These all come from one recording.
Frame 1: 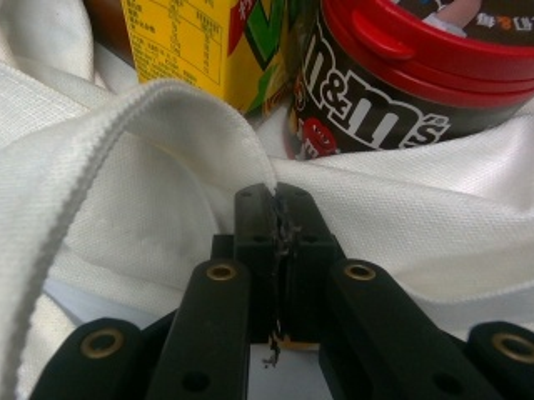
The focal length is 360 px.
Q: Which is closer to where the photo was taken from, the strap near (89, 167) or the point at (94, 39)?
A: The strap near (89, 167)
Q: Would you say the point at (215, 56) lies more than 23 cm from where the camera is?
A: Nope
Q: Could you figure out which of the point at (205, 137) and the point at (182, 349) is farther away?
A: The point at (205, 137)
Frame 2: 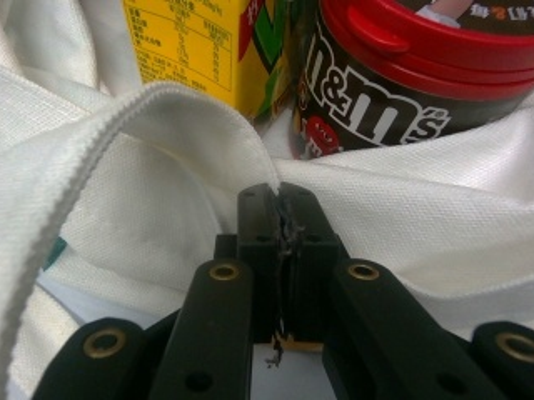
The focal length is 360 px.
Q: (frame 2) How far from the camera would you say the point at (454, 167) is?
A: About 10.9 cm
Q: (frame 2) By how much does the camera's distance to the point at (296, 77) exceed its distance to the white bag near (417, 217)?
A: About 3.6 cm
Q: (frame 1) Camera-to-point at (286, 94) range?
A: About 15.5 cm
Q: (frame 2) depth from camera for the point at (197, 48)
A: About 10.8 cm
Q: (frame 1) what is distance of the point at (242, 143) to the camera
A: About 8.8 cm
